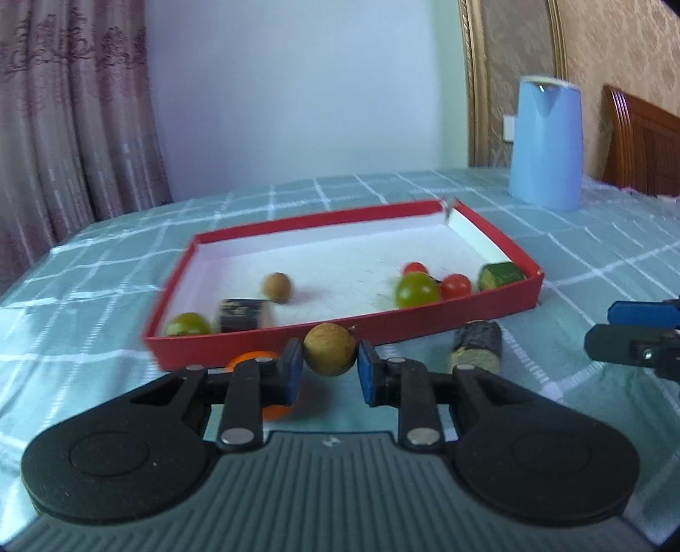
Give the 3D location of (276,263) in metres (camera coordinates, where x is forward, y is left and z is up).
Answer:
(0.327, 0.058, 0.007)

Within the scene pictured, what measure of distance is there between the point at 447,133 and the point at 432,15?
45.0cm

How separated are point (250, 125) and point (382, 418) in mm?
1145

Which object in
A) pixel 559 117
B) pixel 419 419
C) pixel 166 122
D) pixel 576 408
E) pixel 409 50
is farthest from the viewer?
pixel 166 122

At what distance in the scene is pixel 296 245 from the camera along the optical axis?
0.36m

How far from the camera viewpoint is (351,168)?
111.3 centimetres

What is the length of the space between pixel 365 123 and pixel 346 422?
1059mm

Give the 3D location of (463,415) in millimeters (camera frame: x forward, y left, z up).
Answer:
(74, -36, -39)

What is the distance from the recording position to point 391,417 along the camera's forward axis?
0.16 meters

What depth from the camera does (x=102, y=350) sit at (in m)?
0.22

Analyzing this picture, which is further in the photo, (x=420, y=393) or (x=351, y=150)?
(x=351, y=150)

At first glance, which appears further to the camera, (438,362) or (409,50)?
(409,50)

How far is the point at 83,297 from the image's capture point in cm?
29.8

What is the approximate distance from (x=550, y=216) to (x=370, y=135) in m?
0.78

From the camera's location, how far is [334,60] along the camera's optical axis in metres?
0.93

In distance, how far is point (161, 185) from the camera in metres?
1.18

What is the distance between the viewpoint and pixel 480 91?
814mm

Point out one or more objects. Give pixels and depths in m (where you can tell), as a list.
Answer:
- dark blurry block (243,314): 0.204 m
- green cucumber chunk (500,275): 0.229 m
- orange fruit (277,412)
- bigger green fruit (417,290): 0.225 m
- tan round fruit (330,349): 0.143 m
- pinkish curtain (72,106)
